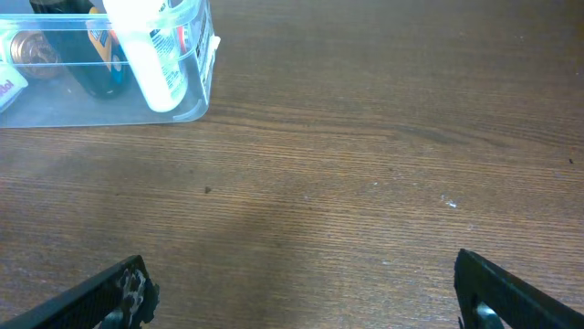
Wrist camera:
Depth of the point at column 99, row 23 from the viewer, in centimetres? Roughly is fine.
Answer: 17 cm
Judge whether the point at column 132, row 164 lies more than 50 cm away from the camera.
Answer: no
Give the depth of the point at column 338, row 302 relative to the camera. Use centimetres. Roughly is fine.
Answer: 18 cm
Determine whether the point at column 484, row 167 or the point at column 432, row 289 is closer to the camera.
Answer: the point at column 432, row 289
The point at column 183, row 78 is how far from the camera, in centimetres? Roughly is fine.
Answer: 22 cm
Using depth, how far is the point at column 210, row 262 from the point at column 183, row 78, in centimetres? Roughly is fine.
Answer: 13 cm
